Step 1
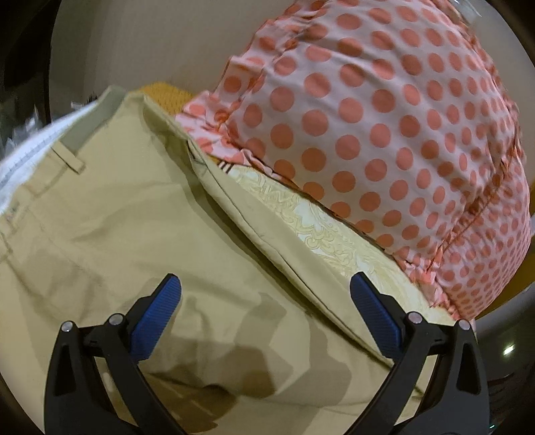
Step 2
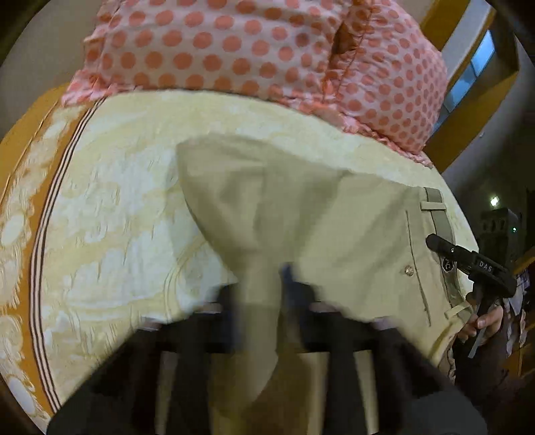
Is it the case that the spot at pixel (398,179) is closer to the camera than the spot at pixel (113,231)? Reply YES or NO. NO
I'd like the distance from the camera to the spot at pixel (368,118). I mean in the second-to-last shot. approximately 183 millimetres
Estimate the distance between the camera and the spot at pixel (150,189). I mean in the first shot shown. approximately 146 millimetres
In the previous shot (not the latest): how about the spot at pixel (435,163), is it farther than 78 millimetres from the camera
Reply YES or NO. YES
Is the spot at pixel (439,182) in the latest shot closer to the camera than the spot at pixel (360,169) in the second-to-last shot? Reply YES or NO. NO
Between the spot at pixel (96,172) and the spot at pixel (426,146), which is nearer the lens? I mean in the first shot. the spot at pixel (96,172)
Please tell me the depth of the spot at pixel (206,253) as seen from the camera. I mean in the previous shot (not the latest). approximately 142 millimetres
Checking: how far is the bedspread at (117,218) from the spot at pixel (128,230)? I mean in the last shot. approximately 17 millimetres
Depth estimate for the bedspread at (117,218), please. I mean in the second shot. approximately 124 millimetres
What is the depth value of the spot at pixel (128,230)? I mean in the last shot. approximately 121 millimetres
